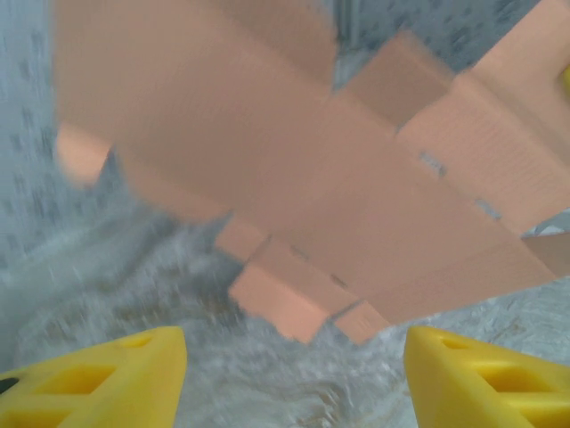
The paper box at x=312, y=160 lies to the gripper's right.
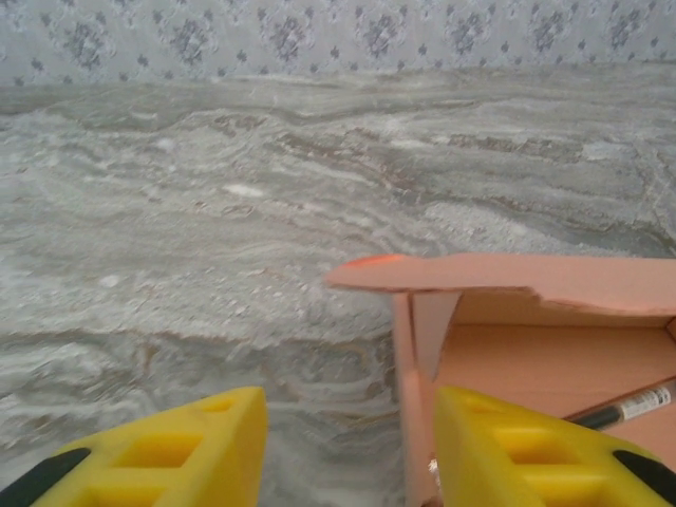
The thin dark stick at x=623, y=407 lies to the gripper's right.
